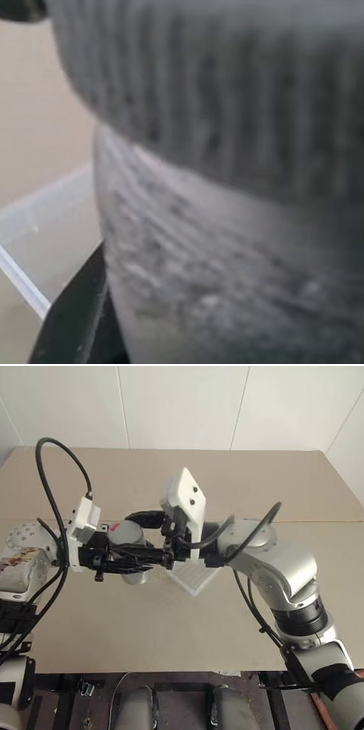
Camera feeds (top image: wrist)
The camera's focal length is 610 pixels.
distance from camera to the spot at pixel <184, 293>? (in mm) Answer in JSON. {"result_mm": 62}
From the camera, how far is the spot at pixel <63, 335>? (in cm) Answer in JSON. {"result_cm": 7.1}
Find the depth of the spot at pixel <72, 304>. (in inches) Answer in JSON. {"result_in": 2.9}
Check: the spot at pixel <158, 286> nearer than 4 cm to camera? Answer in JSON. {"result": false}
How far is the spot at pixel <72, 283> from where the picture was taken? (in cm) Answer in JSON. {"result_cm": 7.9}
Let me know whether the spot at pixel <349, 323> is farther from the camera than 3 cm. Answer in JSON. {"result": true}
